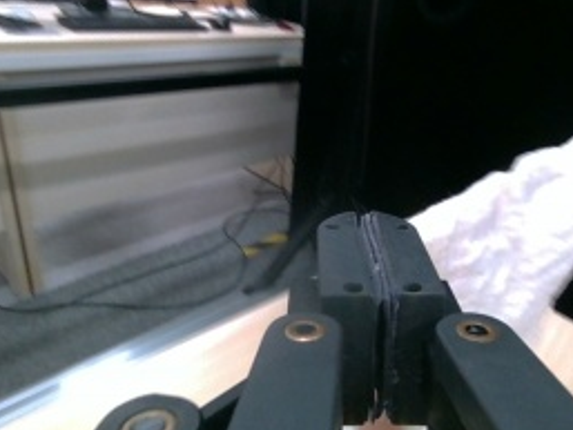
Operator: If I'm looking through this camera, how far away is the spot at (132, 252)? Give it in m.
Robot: 1.736 meters or so.
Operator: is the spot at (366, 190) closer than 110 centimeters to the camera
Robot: no
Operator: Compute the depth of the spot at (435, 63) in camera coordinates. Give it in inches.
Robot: Roughly 48.2 inches from the viewpoint.
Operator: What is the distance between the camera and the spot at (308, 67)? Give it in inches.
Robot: It's about 53.7 inches away.
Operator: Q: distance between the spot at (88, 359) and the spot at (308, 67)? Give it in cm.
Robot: Somewhere around 98.9 centimeters.
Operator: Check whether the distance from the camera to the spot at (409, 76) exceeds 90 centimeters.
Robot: yes
